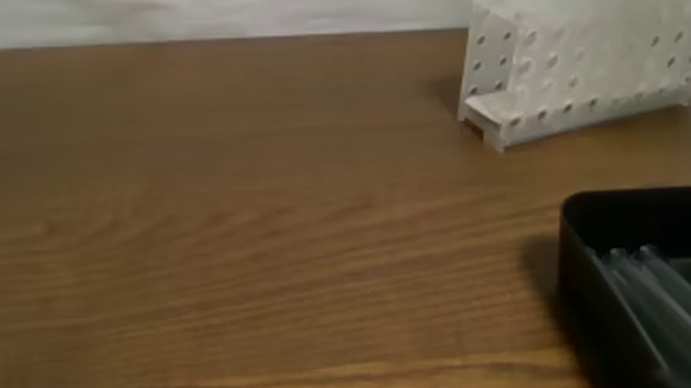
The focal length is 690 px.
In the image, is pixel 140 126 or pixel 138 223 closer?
pixel 138 223

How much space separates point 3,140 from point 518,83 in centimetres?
35.0

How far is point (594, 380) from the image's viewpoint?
0.32 metres

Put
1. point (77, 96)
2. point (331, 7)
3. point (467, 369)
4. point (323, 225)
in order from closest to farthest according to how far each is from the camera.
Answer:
point (467, 369) → point (323, 225) → point (77, 96) → point (331, 7)

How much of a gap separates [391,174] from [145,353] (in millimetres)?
196

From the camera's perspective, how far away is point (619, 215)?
35.9 cm

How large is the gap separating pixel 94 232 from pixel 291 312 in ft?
0.42

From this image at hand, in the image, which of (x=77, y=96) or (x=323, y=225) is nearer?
(x=323, y=225)

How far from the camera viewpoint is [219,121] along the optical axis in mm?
488

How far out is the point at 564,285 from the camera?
0.35 m

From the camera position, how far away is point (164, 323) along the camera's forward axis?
33.0 cm

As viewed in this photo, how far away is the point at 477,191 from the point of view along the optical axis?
43.0 centimetres

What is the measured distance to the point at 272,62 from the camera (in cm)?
57.0

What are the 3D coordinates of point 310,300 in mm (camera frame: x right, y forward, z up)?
(-18, 348, -53)

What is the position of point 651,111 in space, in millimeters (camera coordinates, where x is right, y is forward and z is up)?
(226, 523, 62)

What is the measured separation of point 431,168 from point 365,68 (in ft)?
0.49

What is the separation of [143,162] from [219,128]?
64 mm

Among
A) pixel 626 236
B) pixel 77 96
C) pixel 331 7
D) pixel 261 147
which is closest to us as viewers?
pixel 626 236

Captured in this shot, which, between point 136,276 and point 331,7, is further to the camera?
point 331,7

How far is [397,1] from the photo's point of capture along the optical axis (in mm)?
624

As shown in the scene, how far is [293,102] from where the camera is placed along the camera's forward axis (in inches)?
20.30

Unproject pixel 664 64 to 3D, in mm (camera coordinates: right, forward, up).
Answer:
(214, 476, 88)

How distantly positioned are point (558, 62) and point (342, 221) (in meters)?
0.18
